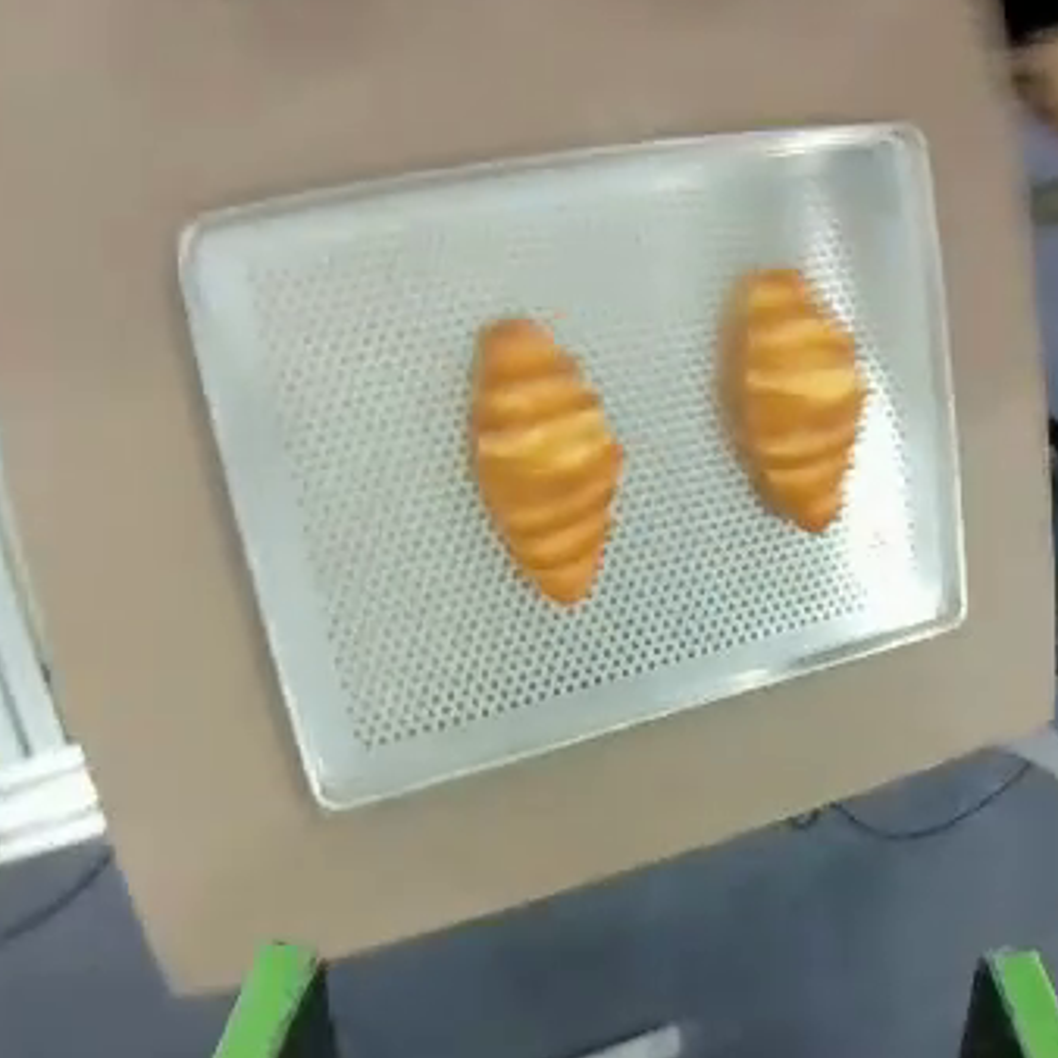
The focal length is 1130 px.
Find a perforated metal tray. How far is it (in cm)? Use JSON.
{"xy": [336, 305], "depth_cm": 51.7}
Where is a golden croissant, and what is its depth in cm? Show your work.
Location: (546, 455)
Endpoints: (547, 336), (547, 596)
Size in the image = 596 - 336 = 260 px
Actual size ≈ 13.0 cm
Distance from the camera = focal length × actual size / size in the image = 1130 × 13.0 / 260 = 56.5 cm
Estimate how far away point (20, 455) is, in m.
0.479
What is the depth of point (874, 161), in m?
0.600
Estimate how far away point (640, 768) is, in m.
0.647
